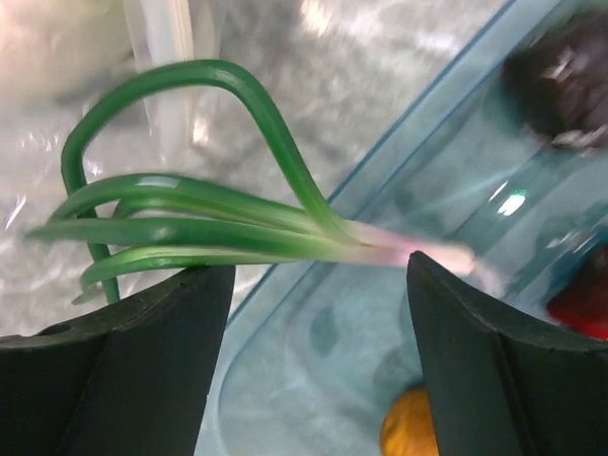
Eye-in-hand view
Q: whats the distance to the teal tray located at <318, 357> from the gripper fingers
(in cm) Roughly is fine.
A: 13 centimeters
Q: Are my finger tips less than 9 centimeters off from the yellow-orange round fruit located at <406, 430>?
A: Nope
